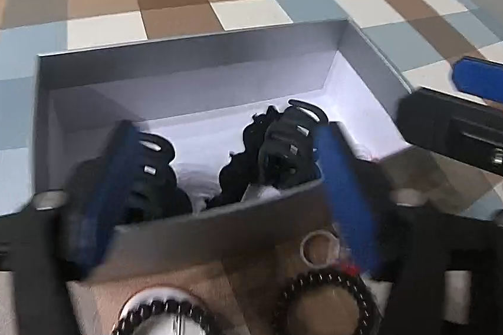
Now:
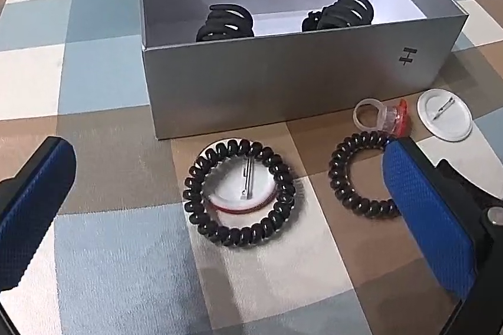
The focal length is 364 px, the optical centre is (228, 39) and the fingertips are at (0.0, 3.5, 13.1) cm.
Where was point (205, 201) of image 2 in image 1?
out of view
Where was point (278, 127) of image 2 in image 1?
[212, 267]
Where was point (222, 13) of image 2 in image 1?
[135, 148]
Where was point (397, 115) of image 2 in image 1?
[350, 251]
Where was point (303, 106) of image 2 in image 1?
[239, 248]
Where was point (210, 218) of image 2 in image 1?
out of view
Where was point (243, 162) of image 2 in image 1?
[171, 317]
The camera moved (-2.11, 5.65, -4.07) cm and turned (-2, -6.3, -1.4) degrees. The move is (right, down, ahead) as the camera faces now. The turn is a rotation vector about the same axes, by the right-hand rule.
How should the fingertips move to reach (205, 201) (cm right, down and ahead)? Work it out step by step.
Match in image 1: out of view, so can't triangulate
Depth by eye ≈ 15.7 cm
Right of the camera ≈ -1.1 cm
Down from the camera ≈ 7.5 cm
Offset = (right, down, depth) - fingertips = (-1.1, 7.5, 15.7) - (0.0, 3.5, 13.1) = (-1.1, 4.0, 2.6) cm
If I closed now, would that point be between the fingertips? no
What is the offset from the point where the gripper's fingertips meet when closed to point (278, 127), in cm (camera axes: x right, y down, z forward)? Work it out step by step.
Match in image 1: (212, 267)
Lens distortion: too large to triangulate
Depth by eye ≈ 19.4 cm
Right of the camera = (x - centre x) · depth / focal length = (278 - 228) · 19.4 / 364 = 2.7 cm
Down from the camera = (y - centre y) · depth / focal length = (127 - 39) · 19.4 / 364 = 4.7 cm
Offset = (right, down, depth) - fingertips = (2.7, 4.7, 19.4) - (0.0, 3.5, 13.1) = (2.7, 1.2, 6.3) cm
If I closed now, would that point be between the fingertips? no
